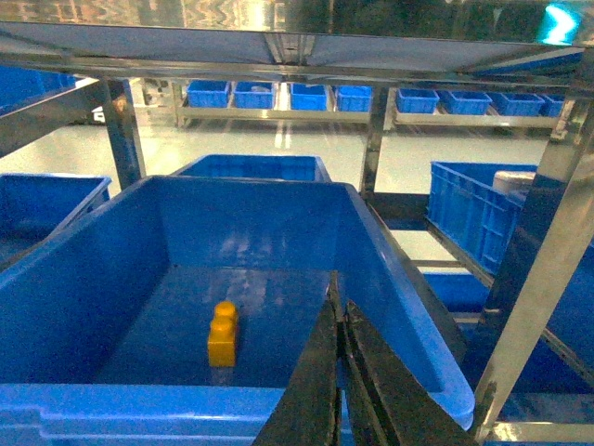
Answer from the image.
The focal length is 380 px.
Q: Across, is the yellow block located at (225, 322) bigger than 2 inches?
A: No
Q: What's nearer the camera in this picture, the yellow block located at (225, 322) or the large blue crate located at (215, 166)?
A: The yellow block
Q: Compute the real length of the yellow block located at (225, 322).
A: 3.1 inches
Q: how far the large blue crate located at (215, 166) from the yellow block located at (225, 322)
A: 28.3 inches
